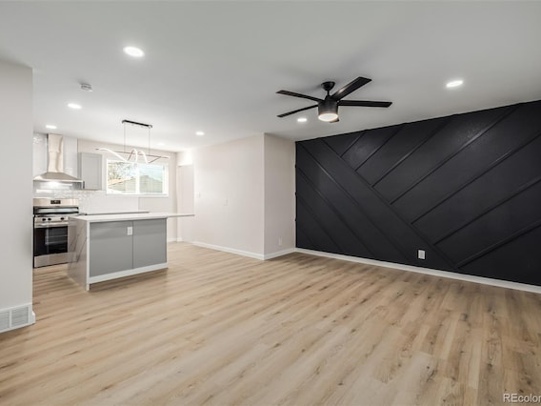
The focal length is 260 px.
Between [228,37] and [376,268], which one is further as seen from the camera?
[376,268]

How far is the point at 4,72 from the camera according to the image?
2.34 m

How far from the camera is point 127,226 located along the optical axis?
12.6ft

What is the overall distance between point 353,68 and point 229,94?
1509 millimetres

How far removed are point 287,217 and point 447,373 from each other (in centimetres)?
419

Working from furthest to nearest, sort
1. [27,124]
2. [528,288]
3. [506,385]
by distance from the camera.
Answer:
[528,288] → [27,124] → [506,385]

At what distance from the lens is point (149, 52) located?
2280 millimetres

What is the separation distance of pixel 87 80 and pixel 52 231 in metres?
3.35

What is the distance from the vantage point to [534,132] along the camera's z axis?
364cm

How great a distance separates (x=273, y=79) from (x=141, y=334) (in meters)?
2.90

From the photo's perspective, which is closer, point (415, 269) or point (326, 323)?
point (326, 323)

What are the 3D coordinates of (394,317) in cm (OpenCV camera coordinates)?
(132, 122, 281)

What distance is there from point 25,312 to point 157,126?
3.35m

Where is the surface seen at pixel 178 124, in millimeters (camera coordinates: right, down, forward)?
(-1649, -1404, 4551)

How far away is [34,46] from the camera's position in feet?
6.97

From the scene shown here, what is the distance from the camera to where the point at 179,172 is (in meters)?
7.51

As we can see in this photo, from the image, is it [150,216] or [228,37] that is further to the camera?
[150,216]

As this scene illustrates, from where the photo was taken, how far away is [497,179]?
12.7ft

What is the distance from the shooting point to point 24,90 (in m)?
2.45

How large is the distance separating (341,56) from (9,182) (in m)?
3.36

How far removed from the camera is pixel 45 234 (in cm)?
459

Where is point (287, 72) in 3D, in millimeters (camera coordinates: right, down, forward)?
(169, -1358, 2709)

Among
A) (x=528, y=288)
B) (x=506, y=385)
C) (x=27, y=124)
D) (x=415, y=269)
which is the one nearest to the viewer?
(x=506, y=385)
